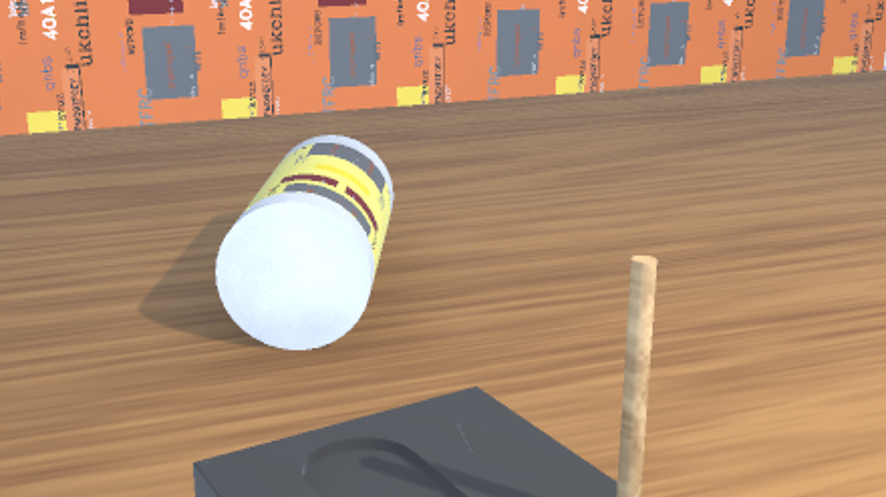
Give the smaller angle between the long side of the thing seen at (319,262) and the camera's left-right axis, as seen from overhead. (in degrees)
89

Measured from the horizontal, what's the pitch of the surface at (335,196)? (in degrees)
28

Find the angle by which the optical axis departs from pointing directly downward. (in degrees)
72

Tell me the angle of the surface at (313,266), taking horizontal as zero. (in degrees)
90

